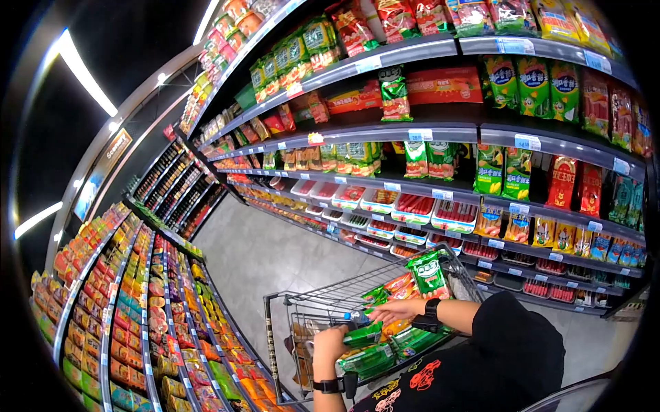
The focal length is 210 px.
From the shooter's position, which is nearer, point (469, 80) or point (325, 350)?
point (325, 350)

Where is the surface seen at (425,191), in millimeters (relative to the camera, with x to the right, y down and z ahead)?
(350, -57, 790)

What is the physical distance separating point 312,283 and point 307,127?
1.36m

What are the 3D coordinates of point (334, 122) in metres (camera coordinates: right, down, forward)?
(-0.017, -0.408, 0.983)

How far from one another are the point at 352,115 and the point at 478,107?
567mm

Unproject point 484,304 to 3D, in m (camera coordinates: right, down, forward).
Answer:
(0.265, 0.179, 0.282)

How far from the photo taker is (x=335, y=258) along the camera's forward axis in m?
1.99

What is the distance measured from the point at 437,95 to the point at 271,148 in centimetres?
103.4

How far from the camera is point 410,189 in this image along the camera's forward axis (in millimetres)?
836

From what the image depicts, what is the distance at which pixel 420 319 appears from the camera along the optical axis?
0.44 meters

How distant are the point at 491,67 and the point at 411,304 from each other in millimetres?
714

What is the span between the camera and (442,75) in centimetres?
53.1

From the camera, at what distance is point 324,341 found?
1.377ft

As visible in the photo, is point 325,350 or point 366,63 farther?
point 366,63

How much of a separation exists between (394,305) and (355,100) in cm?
82.2

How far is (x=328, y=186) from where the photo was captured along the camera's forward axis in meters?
1.59

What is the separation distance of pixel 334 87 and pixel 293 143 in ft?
1.25

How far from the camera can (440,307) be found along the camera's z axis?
423 millimetres

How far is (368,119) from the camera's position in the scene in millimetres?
910

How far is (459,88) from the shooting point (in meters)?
0.52
